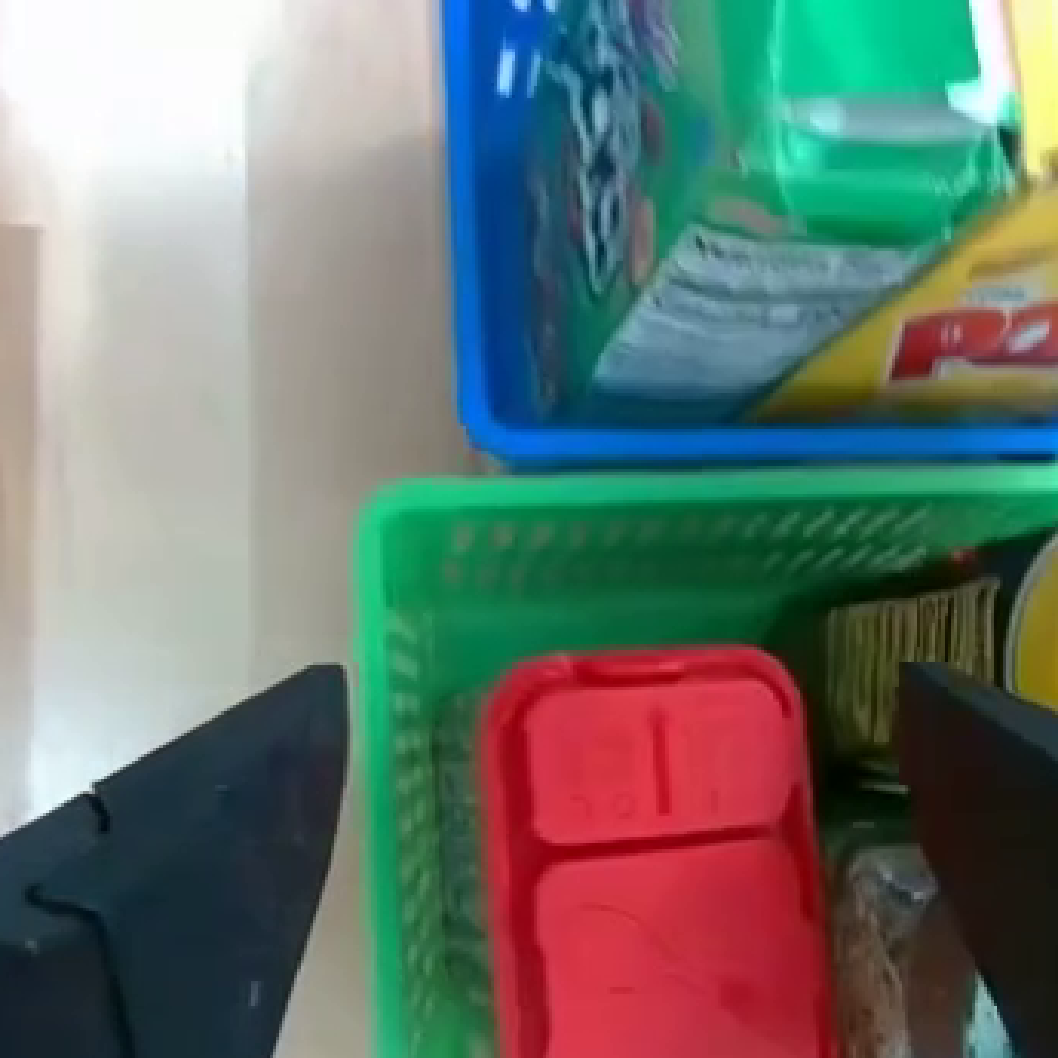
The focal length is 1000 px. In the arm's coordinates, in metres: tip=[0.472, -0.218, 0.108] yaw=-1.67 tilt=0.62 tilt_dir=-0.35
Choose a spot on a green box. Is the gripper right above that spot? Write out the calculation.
Green box: pixel (771, 164)
Spot straight below the gripper: (589, 731)
Offset right in the image ~ 0.014 m
Offset up in the image ~ 0.063 m
Image right, in the arm's axes = (cos(yaw), sin(yaw)) = (cos(-1.67), sin(-1.67)) = (-0.099, -0.995)
Image up, in the arm's axes = (-sin(yaw), cos(yaw)) = (0.995, -0.099)
Move = offset right * image right + offset up * image up = 0.014 * (-0.099, -0.995) + 0.063 * (0.995, -0.099) = (0.061, -0.020) m
New position = tip + move = (0.472, -0.218) + (0.061, -0.020) = (0.533, -0.238) m
Distance to move = sqrt(0.061**2 + (-0.020)**2) = 0.064 m
Lined up (within 0.02 m)? 0.064 >= 0.02, so no
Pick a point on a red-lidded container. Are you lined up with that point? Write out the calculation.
Red-lidded container: pixel (654, 863)
Spot straight below the gripper: (589, 731)
Offset right in the image ~ 0.009 m
Offset up in the image ~ -0.018 m
Image right, in the arm's axes = (cos(yaw), sin(yaw)) = (cos(-1.67), sin(-1.67)) = (-0.099, -0.995)
Image up, in the arm's axes = (-sin(yaw), cos(yaw)) = (0.995, -0.099)
Move = offset right * image right + offset up * image up = 0.009 * (-0.099, -0.995) + (-0.018) * (0.995, -0.099) = (-0.019, -0.007) m
New position = tip + move = (0.472, -0.218) + (-0.019, -0.007) = (0.453, -0.225) m
Distance to move = sqrt((-0.019)**2 + (-0.007)**2) = 0.02025 m
Lined up (within 0.02 m)? 0.02025 >= 0.02, so no
